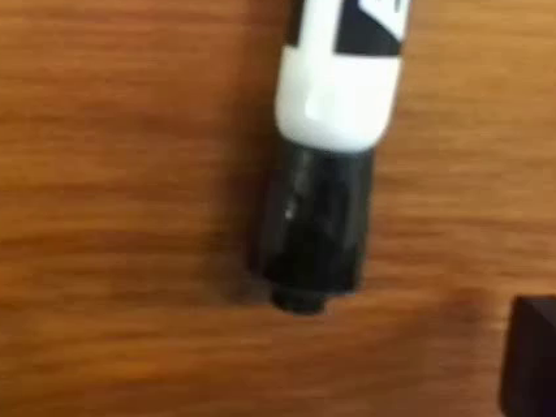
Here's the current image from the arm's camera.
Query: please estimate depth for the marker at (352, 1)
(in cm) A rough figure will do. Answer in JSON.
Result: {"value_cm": 15}
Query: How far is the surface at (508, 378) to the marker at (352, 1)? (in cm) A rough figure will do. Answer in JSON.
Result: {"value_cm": 7}
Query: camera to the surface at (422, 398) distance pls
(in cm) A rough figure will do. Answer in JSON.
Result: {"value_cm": 18}
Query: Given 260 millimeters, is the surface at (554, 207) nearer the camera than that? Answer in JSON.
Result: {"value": true}
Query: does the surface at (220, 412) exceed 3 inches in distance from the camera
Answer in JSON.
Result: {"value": true}
